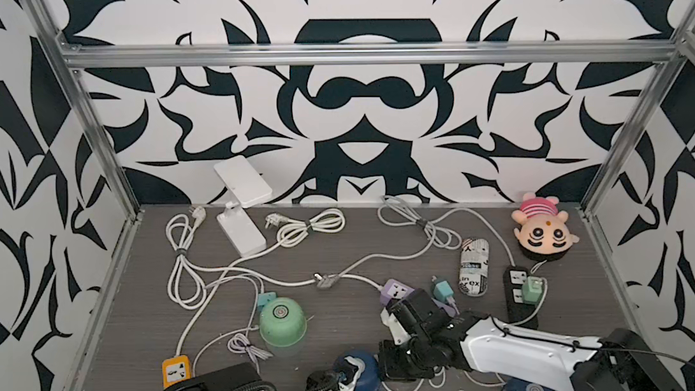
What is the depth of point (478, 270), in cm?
105.7
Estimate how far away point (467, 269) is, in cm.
106.0
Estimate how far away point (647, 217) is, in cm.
105.1
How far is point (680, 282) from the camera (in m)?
0.951
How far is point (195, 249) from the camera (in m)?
1.138
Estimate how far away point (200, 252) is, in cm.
112.9
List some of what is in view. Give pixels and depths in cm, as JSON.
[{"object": "cream thick power cord", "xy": [326, 280], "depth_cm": 104.9}, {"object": "white folding desk lamp", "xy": [246, 189], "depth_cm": 91.0}, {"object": "pink cartoon face toy", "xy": [542, 231], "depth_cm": 106.5}]
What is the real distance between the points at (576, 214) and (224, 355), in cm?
92.4
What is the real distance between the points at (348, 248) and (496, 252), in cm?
34.6
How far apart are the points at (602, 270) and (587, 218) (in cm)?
18.3
